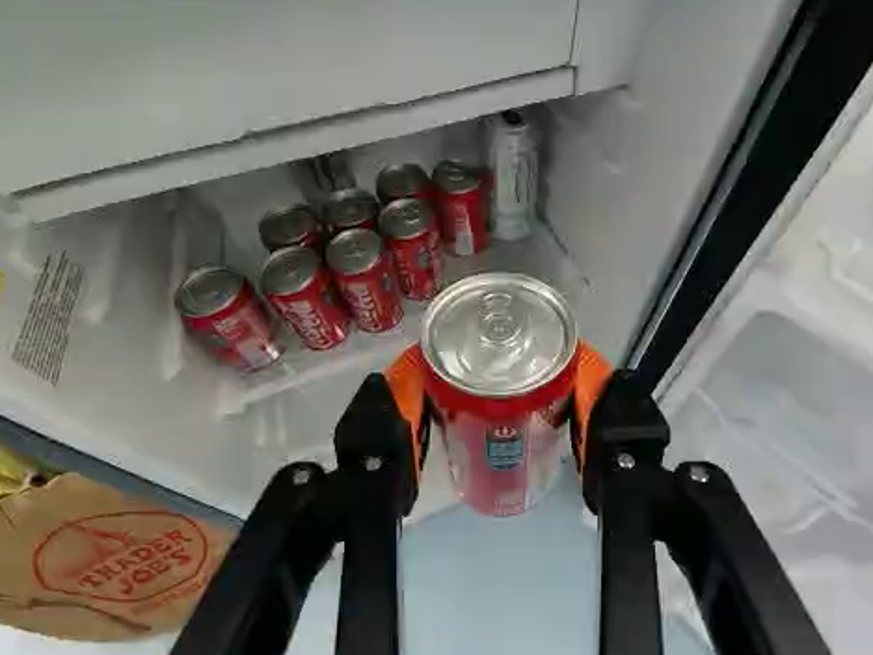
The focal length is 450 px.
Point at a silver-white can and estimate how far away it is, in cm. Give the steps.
Pixel: (516, 173)
Edges: (492, 175), (538, 175)
Size in the image = 538 - 492 = 46 px
Physical size ≈ 5.0 cm
Depth = focal length · physical size / size in the image = 450 · 5.0 / 46 = 48.9 cm
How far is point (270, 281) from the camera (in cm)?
38.3
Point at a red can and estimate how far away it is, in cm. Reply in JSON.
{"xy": [501, 440], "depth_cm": 15.0}
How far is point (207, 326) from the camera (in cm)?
37.2
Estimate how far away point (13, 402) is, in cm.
21.7
